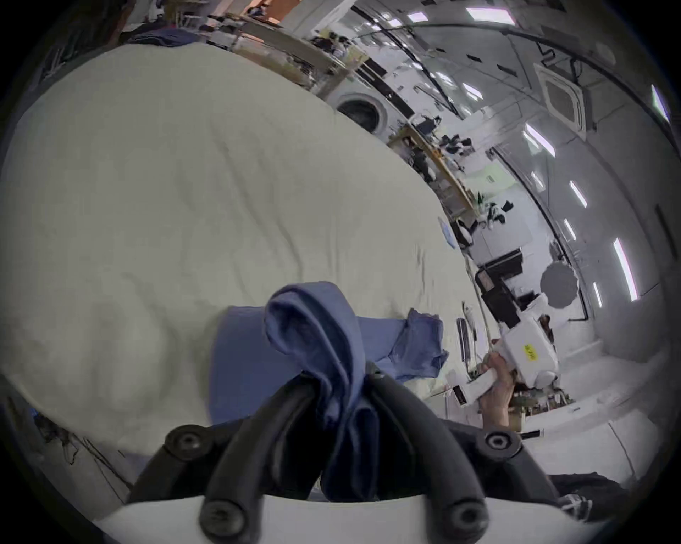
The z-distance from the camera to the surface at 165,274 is 6.7 inches.
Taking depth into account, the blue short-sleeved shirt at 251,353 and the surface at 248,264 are 4.7 inches apart.
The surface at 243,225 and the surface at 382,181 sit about 28.6 inches from each other.
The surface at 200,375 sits 6.5 inches from the camera.
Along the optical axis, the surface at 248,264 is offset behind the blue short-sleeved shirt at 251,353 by 1.6 inches.
